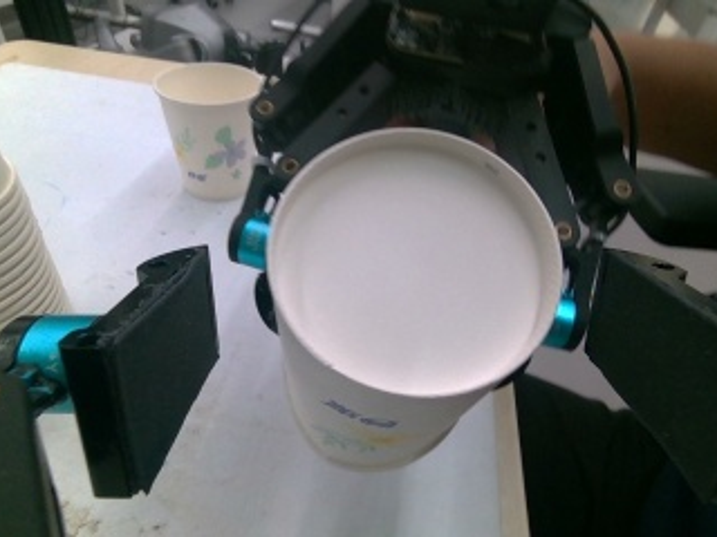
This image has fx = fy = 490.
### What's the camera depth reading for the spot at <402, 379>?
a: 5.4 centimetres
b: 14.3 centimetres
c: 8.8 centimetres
c

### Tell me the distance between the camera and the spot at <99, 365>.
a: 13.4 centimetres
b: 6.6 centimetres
b

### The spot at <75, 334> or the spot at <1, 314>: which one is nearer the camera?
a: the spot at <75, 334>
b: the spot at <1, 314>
a

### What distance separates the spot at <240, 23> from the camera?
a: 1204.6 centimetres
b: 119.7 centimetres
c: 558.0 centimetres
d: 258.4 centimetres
d

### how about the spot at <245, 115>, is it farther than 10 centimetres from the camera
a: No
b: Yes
b

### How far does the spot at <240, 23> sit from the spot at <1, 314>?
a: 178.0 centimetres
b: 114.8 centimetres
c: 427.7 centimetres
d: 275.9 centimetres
d

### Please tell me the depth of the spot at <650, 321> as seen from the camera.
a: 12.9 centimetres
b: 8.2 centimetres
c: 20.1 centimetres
b

